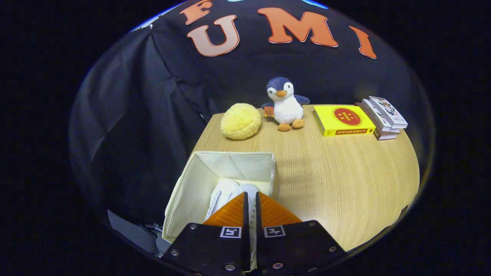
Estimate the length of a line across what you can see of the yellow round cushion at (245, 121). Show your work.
True span ≈ 15.4 cm
Endpoints: (220, 121), (261, 121)
Span in pixels = 261 - 220 = 41 px
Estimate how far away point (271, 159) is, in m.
0.238
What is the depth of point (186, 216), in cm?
21.0
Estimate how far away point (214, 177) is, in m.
0.340
